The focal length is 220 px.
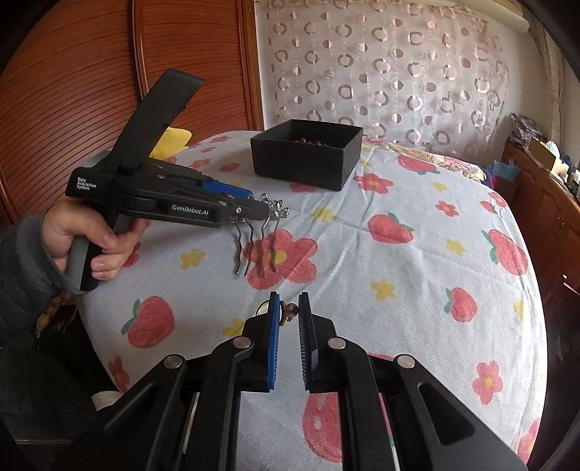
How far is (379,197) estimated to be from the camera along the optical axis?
0.257m

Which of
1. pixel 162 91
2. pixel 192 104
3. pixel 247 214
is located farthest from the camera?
pixel 192 104

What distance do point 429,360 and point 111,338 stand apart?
0.246 metres

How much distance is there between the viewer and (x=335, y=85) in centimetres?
165.6

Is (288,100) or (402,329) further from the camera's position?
(288,100)

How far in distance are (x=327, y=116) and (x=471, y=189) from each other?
200.2 cm

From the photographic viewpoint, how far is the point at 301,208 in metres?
0.245

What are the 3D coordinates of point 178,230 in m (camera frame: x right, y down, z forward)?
(-0.125, -0.015, 0.229)

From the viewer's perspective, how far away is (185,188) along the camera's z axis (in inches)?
5.72

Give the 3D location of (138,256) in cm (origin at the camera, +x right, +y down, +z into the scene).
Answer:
(-16.3, 1.3, 20.2)

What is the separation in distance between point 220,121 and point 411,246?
123.4 centimetres

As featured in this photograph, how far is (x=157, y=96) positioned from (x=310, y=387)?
0.175 m

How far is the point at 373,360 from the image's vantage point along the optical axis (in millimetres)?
72

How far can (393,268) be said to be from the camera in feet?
0.576

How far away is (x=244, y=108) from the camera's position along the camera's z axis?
47.44 inches

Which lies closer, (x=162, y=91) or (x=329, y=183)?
(x=162, y=91)

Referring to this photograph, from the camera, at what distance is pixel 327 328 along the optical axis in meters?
0.091

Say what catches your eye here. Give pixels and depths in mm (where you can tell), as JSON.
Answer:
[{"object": "curtain", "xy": [381, 72], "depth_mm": 1384}, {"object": "bed", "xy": [417, 276], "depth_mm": 167}, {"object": "ribbed wooden panel", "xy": [72, 90]}]
